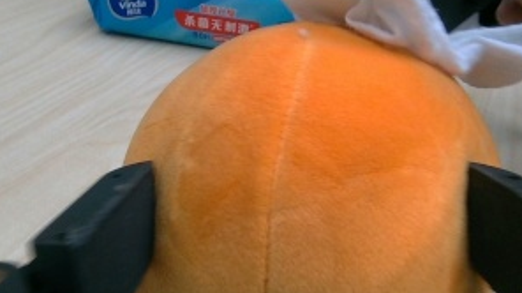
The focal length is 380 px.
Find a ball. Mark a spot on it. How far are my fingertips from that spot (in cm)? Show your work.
Where the fingertips would meet: pixel (306, 182), depth ≈ 11.4 cm
Ball: pixel (305, 202), depth ≈ 7.4 cm
Forward = object depth − fingertip depth = 7.4 − 11.4 = -4.0 cm
Right of the fingertips ≈ -0.3 cm
Down from the fingertips ≈ 0.1 cm
Straight-line distance = √(forward² + right² + down²) = √((-4.0)² + (-0.3)² + 0.1²) = 4.0 cm
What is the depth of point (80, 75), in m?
0.252
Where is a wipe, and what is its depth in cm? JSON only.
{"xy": [394, 6], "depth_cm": 9.6}
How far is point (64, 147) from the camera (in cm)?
20.3
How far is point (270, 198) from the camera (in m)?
0.074
